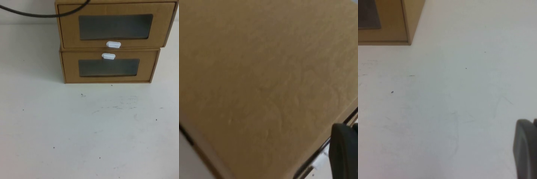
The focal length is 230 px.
distance pixel (335, 127) and pixel (192, 155)
[A] 0.21 m
[B] 0.43 m
[C] 0.10 m
[D] 0.05 m

[B]

Report the depth value at pixel (335, 127).
[A] 0.05 m
[B] 0.07 m
[C] 0.03 m
[D] 0.11 m

[D]

If you stretched a string from pixel (354, 152) straight to pixel (186, 148), how long would it be?
[A] 1.92 m
[B] 0.46 m
[C] 3.94 m
[D] 0.94 m

[B]

